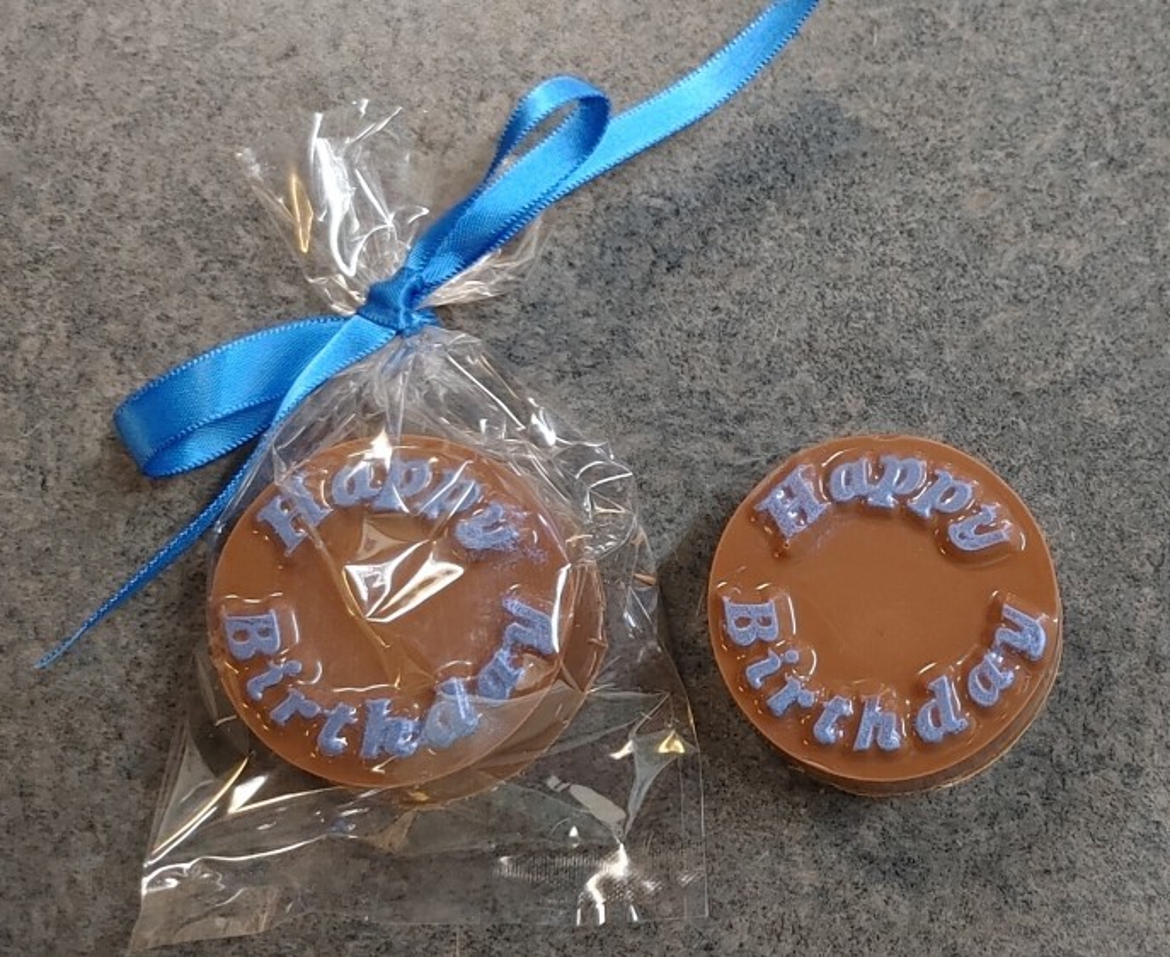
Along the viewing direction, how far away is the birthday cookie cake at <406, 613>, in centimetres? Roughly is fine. Approximately 29 centimetres.
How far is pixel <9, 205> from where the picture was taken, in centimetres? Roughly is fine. Around 32 centimetres.
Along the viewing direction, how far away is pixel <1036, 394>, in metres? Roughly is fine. About 0.31 metres.
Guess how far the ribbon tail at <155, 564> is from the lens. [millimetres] That's 301 millimetres.
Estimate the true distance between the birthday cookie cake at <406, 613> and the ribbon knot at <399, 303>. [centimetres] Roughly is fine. Best guess: 5 centimetres.
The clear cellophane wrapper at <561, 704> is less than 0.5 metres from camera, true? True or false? true
